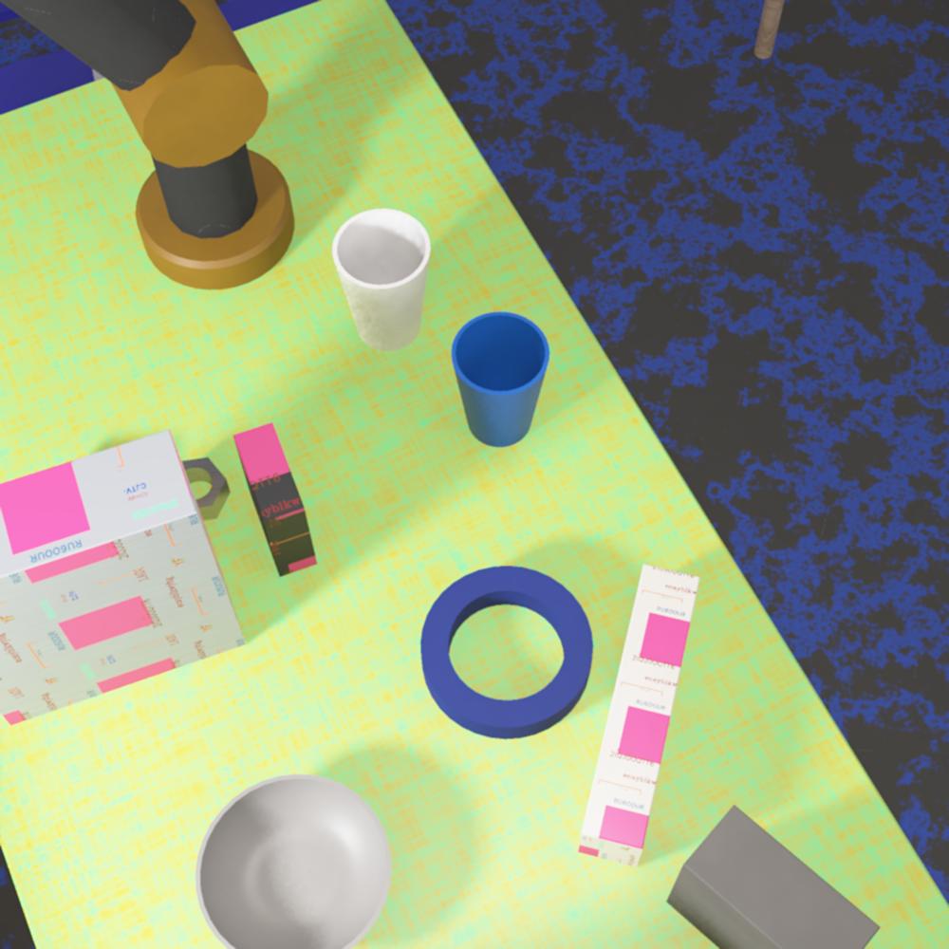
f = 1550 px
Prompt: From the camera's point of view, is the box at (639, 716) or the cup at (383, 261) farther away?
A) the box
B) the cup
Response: B

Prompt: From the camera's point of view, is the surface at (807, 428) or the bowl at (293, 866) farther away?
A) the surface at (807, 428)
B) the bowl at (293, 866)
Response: A

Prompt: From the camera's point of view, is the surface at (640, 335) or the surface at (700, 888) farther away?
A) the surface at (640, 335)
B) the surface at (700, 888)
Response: A

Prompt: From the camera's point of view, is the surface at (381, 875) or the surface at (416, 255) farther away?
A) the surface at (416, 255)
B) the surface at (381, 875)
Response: A

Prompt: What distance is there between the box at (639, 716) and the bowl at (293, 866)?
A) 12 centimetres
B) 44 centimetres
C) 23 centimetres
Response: C

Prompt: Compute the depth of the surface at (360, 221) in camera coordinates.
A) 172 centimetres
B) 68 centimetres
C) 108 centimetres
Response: C

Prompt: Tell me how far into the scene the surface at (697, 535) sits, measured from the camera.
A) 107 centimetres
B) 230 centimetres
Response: A

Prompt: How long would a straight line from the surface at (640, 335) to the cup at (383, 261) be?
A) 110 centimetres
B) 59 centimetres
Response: A

